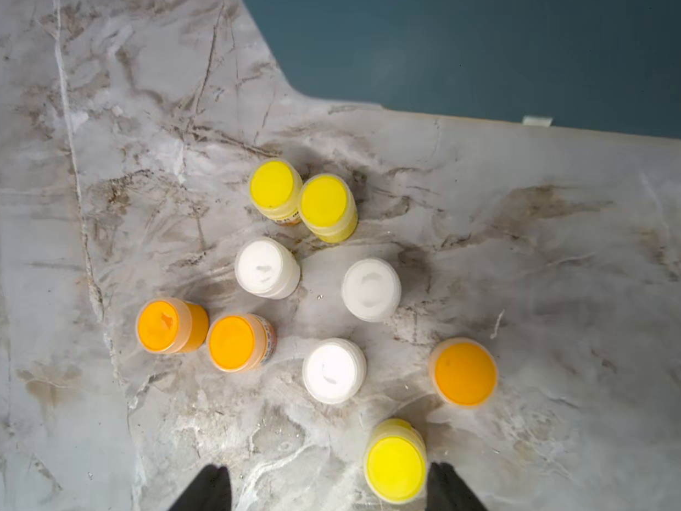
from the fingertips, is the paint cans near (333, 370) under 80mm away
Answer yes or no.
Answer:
No
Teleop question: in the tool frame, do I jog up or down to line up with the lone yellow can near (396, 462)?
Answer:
Down
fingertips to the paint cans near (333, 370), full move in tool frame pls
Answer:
Right by 0.2cm, down by 4.9cm and forward by 9.8cm
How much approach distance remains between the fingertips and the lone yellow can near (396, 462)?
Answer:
6.8cm
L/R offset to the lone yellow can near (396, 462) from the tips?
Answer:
Right by 3.4cm
